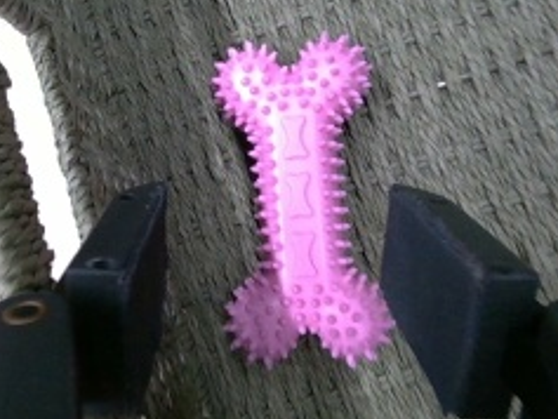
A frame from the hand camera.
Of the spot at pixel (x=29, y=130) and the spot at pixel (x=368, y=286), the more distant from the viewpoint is the spot at pixel (x=29, y=130).
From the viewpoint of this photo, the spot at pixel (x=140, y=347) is 3 inches away.
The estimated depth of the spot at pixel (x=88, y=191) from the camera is 6 inches.
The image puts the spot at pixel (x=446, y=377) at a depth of 3 inches.
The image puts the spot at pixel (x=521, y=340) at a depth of 3 inches.
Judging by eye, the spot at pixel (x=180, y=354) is 8 inches from the camera.
